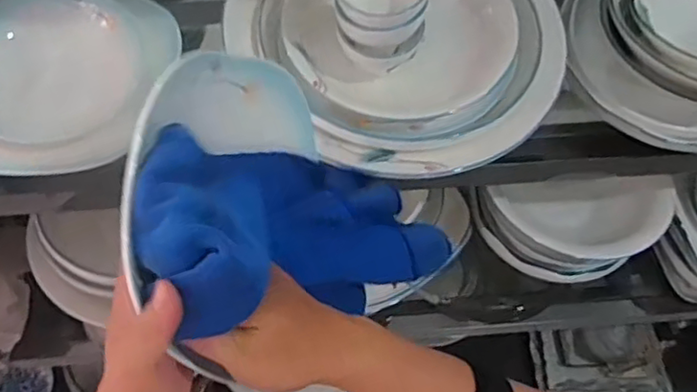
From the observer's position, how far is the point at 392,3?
25.10 inches

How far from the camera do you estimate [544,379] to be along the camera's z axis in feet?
4.862

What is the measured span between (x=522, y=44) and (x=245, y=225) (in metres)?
0.445

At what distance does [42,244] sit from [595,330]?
4.003ft

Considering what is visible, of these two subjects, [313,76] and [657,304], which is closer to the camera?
[313,76]

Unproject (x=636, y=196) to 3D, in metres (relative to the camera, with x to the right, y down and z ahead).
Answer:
(0.404, 0.004, 0.951)

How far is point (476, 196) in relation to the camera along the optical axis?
102.8 cm

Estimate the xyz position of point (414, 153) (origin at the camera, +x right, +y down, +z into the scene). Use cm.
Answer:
(6.4, -4.2, 65.4)

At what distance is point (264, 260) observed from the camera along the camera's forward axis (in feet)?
1.231

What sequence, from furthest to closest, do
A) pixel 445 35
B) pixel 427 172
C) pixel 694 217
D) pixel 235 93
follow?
pixel 694 217
pixel 445 35
pixel 427 172
pixel 235 93

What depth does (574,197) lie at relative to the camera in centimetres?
95.1

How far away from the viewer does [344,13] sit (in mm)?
629

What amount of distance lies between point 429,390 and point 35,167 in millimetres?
476

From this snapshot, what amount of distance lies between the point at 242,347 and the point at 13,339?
68.4cm

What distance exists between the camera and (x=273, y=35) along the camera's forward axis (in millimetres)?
695

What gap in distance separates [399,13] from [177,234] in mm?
391

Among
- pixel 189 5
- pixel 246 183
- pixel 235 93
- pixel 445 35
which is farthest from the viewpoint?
pixel 189 5

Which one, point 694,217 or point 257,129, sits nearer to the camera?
point 257,129

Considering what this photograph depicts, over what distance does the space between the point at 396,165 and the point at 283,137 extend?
182 mm

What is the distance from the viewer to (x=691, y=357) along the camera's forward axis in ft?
5.416

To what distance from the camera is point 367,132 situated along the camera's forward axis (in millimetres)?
664

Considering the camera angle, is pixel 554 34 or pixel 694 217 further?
pixel 694 217

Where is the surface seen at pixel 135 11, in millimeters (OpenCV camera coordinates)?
(-246, -211, 718)
